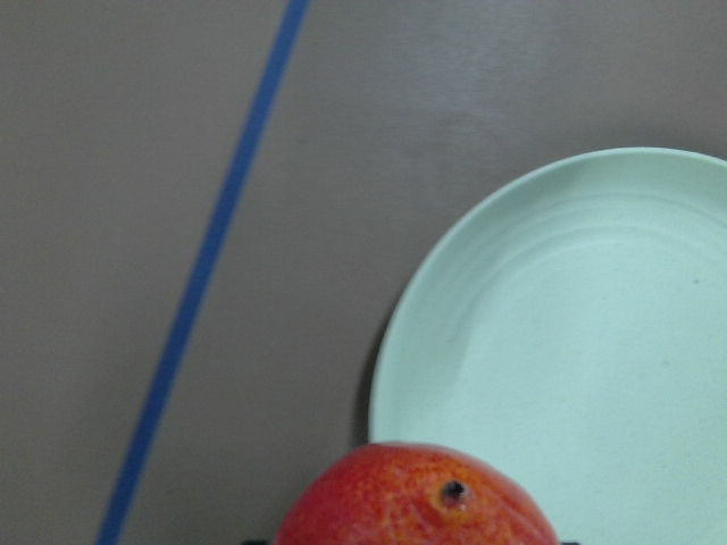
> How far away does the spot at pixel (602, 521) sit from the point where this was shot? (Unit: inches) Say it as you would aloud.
ten inches
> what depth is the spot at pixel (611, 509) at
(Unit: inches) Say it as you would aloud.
ten inches
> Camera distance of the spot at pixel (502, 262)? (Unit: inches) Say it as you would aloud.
ten inches
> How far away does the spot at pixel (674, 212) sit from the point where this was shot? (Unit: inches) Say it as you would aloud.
ten inches
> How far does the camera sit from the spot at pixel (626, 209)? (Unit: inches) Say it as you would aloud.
ten inches
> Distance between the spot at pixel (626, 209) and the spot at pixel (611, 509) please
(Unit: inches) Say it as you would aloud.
six inches
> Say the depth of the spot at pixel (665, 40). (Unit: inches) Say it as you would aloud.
ten inches
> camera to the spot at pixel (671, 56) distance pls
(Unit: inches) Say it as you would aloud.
ten inches
